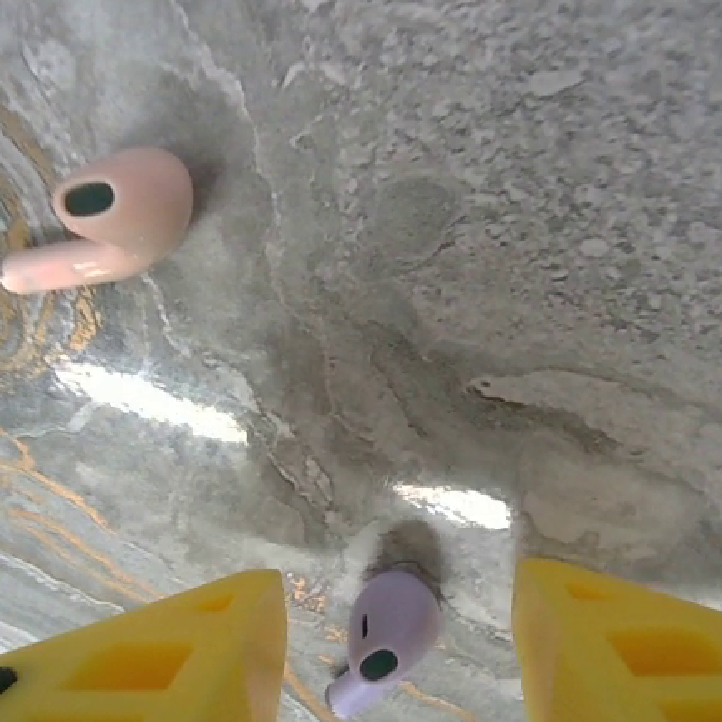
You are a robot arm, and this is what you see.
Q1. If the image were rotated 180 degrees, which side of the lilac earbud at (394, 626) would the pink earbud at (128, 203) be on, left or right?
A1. right

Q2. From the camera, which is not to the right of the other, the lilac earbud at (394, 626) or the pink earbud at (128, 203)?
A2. the pink earbud

